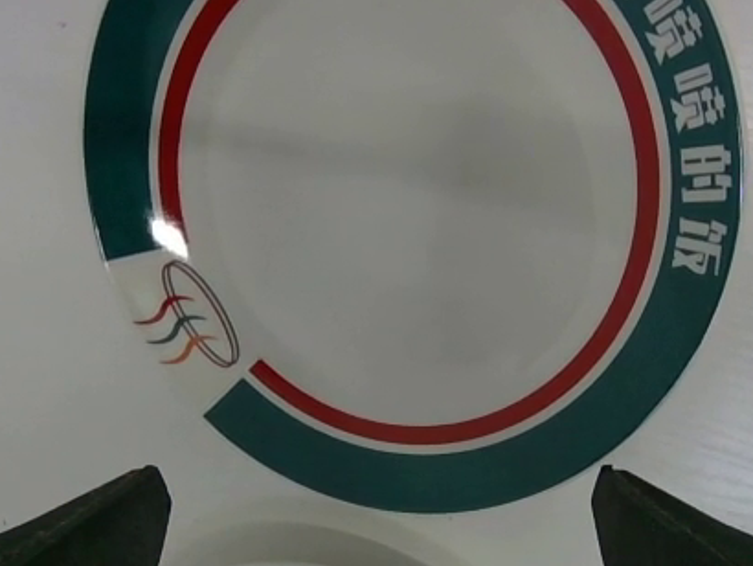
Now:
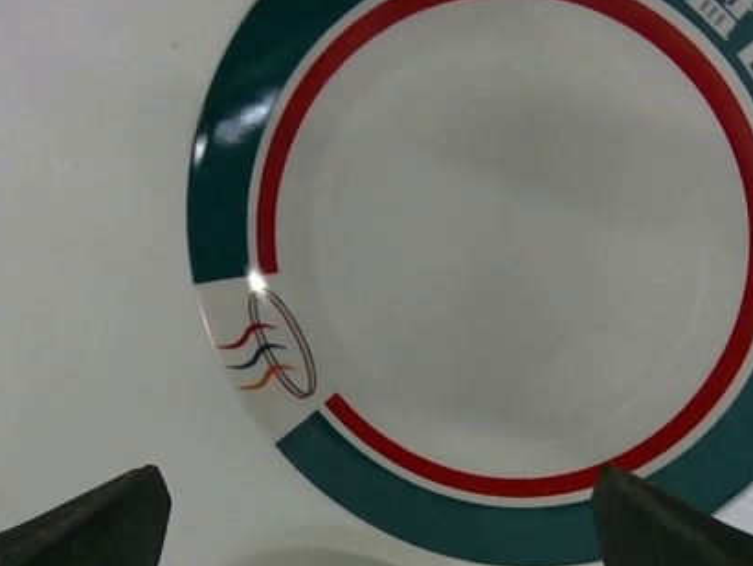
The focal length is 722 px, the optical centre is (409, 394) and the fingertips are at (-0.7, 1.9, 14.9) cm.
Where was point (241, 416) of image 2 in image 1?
[167, 393]
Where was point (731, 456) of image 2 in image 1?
[643, 373]
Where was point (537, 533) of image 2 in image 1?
[468, 477]
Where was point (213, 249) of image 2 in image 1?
[119, 220]
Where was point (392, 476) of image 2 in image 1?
[323, 437]
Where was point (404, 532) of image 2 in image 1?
[342, 491]
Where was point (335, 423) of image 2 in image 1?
[261, 389]
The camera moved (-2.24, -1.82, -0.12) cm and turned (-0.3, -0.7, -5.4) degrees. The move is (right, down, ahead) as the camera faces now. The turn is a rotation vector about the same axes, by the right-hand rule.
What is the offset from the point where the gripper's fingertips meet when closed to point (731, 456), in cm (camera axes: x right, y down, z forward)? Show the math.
In image 1: (643, 373)
Lens distortion: small
With the camera's turn undone = (643, 373) rotated by (0.3, 0.7, 5.4) degrees = (654, 392)
Disparity in x = 654 - 731 = -77 px
Pixels from centre = 654 - 409 = 245 px
Depth = (focal length × move right - pixels from centre × move ahead) / disparity = (722 × (-2.24) - 245 × (-0.12)) / (-77) = (-1617.28 - (-29.4)) / (-77) = -1587.88 / (-77) = 20.6 cm
Right of the camera = (x - centre x) × depth / focal length = (731 - 409) × 20.6 / 722 = 9.2 cm
Down from the camera = (y - centre y) × depth / focal length = (456 - 394) × 20.6 / 722 = 1.8 cm
Offset = (right, down, depth) - fingertips = (9.2, 1.8, 20.6) - (-0.7, 1.9, 14.9) = (9.9, -0.1, 5.7) cm
Between the fingers? no
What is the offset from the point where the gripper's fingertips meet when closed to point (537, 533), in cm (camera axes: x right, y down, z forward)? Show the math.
In image 1: (468, 477)
Lens distortion: small
With the camera's turn undone = (468, 477) rotated by (0.3, 0.7, 5.4) degrees = (469, 479)
Disparity in x = 469 - 537 = -68 px
Pixels from centre = 469 - 409 = 60 px
Depth = (focal length × move right - pixels from centre × move ahead) / disparity = (722 × (-2.24) - 60 × (-0.12)) / (-68) = (-1617.28 - (-7.2)) / (-68) = -1610.08 / (-68) = 23.7 cm
Right of the camera = (x - centre x) × depth / focal length = (537 - 409) × 23.7 / 722 = 4.2 cm
Down from the camera = (y - centre y) × depth / focal length = (533 - 394) × 23.7 / 722 = 4.6 cm
Offset = (right, down, depth) - fingertips = (4.2, 4.6, 23.7) - (-0.7, 1.9, 14.9) = (4.9, 2.7, 8.8) cm
Between the fingers? no
